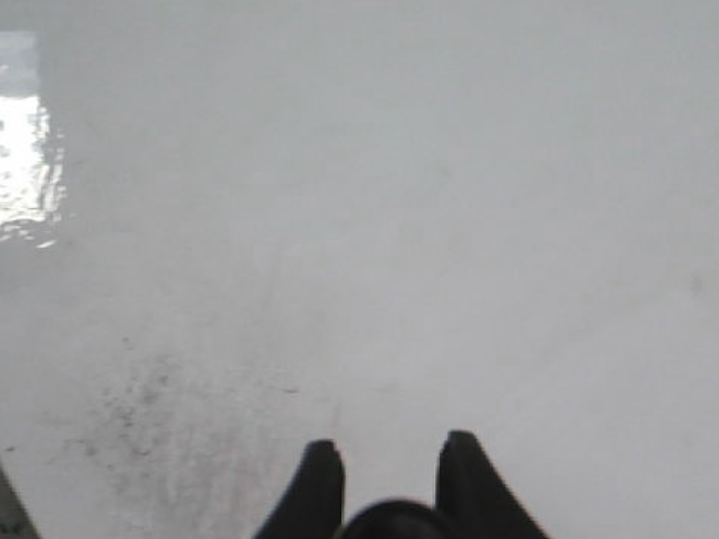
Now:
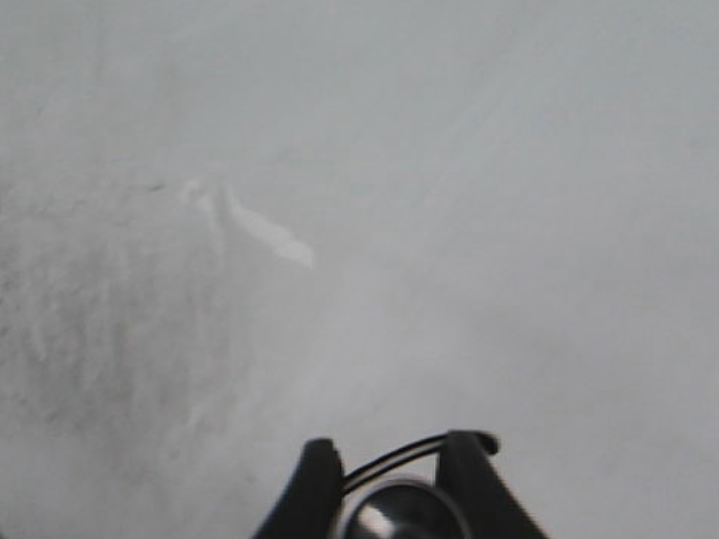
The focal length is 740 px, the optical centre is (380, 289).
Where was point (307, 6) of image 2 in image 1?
[426, 291]
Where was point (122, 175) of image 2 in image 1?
[267, 377]
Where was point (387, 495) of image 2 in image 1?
on the gripper
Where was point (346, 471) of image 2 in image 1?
on the gripper
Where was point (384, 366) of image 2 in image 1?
out of view
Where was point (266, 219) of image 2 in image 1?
[369, 429]
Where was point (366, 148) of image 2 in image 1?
[452, 393]
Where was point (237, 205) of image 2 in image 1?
[349, 415]
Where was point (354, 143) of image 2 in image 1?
[444, 389]
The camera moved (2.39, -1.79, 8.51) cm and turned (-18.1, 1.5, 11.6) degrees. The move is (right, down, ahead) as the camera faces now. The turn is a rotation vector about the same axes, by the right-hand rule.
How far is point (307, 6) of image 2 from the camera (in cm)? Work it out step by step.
Match in image 1: (426, 291)
Lens distortion: small
With the camera's turn undone = (426, 291) rotated by (18.1, -1.5, -11.6) degrees = (383, 43)
Parallax in x = 383 − 307 = 76 px
Pixels from centre = 383 − 380 = 3 px
Depth = (focal length × move right − pixels from centre × move ahead) / parallax = (740 × 2.39 − 3 × 8.51) / 76 = (1768.6 − 25.53) / 76 = 1743.07 / 76 = 22.9 cm
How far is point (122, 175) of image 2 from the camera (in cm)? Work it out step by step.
Match in image 1: (267, 377)
Lens distortion: small
With the camera's turn undone = (267, 377) rotated by (18.1, -1.5, -11.6) degrees = (242, 166)
Parallax in x = 242 − 122 = 120 px
Pixels from centre = 242 − 380 = -138 px
Depth = (focal length × move right − pixels from centre × move ahead) / parallax = (740 × 2.39 − (-138) × 8.51) / 120 = (1768.6 − (-1174.38)) / 120 = 2942.98 / 120 = 24.5 cm
